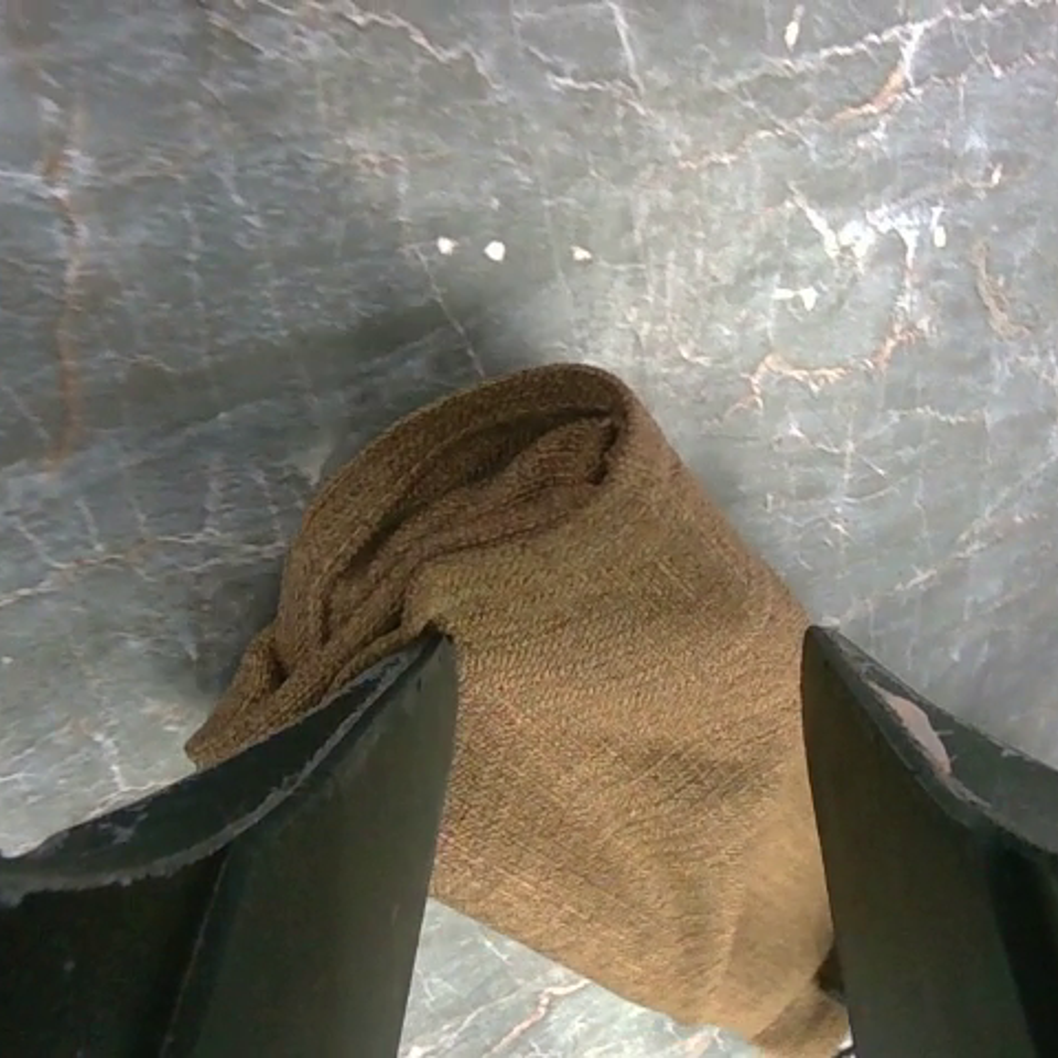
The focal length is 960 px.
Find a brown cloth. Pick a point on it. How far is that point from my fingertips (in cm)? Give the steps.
Where the fingertips would meet: pixel (622, 651), depth: about 14.9 cm
Brown cloth: pixel (519, 527), depth: about 14.3 cm
Ahead = object depth - fingertip depth = 14.3 - 14.9 = -0.6 cm
Right of the fingertips: about -1.5 cm
Down from the fingertips: about -1.9 cm
Total distance = sqrt(ahead^2 + right^2 + down^2) = sqrt((-0.6)^2 + (-1.5)^2 + (-1.9)^2) = 2.5 cm
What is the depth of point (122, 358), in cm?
11.4
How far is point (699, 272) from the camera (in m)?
0.153
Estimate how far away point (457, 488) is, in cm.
14.2
